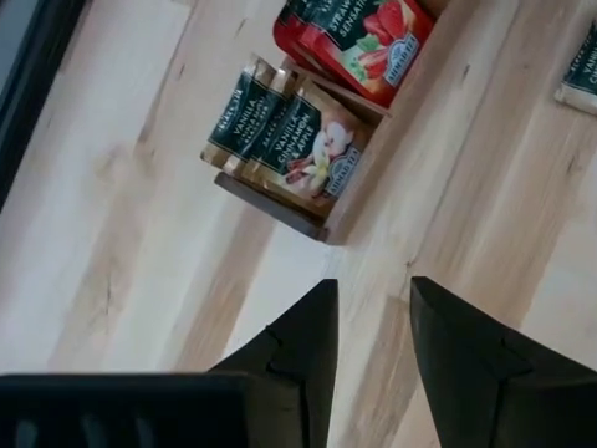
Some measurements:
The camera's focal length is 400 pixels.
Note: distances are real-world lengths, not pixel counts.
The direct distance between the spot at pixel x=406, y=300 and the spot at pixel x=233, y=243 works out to 129 mm.
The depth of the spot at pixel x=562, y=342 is 231 mm.
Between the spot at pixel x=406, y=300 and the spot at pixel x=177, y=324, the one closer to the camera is the spot at pixel x=406, y=300.
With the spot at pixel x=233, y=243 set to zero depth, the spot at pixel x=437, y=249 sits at -41 mm.
